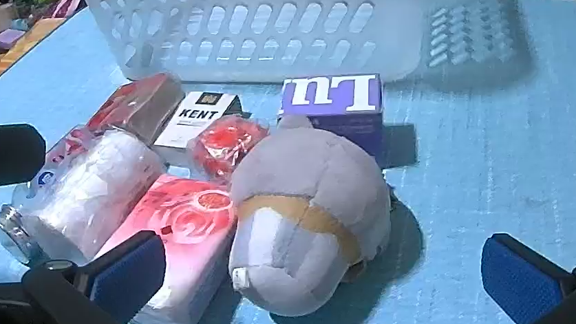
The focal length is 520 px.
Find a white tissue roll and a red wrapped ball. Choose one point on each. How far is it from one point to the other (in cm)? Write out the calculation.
White tissue roll: at (94, 189), depth ≈ 22.4 cm
Red wrapped ball: at (226, 148), depth ≈ 25.7 cm
Difference in the image plane ≈ 6.2 cm
Depth difference = 25.7 − 22.4 = 3.3 cm
Distance = √(difference in the image plane² + depth difference²) = √(6.2² + 3.3²) = 7.0 cm
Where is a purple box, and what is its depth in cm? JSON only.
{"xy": [332, 96], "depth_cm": 27.0}
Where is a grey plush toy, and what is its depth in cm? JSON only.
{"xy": [311, 213], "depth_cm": 19.2}
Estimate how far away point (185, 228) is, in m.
0.219
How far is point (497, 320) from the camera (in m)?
0.194
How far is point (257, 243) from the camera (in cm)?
18.6
